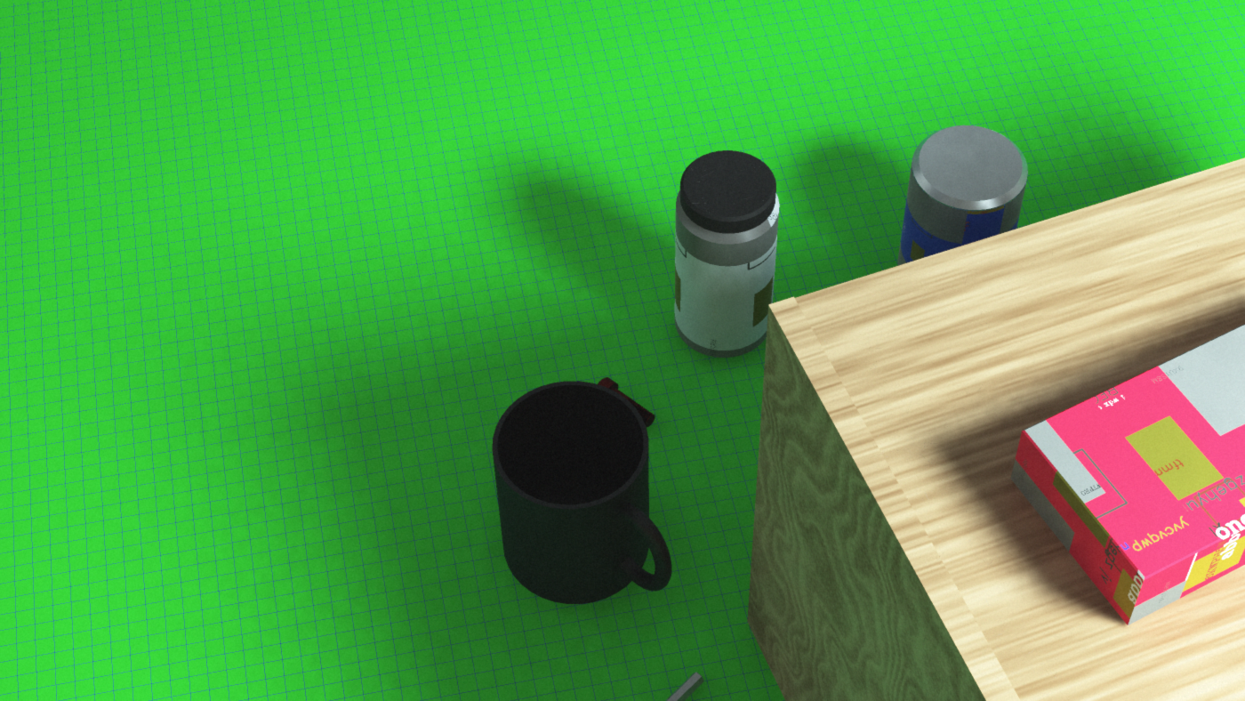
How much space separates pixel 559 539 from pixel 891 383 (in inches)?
11.46

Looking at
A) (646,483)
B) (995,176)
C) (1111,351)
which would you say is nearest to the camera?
(1111,351)

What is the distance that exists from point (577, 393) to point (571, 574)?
0.107 m

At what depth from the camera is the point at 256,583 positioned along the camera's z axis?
1.263 metres

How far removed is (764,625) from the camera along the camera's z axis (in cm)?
120.4

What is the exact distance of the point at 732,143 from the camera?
1483 millimetres

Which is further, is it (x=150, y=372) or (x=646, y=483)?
(x=150, y=372)

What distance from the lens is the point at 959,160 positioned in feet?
4.331

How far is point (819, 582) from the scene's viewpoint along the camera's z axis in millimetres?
1062

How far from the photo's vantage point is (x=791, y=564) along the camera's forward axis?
110.5cm

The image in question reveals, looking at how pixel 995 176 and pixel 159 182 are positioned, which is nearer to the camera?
pixel 995 176

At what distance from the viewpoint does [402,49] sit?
154.7cm

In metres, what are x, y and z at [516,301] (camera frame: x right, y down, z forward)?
(-0.072, -0.033, 1.396)

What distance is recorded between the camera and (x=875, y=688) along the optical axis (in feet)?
3.353

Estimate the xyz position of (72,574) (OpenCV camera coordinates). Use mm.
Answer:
(-339, 138, 1269)

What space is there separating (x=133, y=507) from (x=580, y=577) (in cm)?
29.4

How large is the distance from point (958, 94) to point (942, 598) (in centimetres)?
68.6
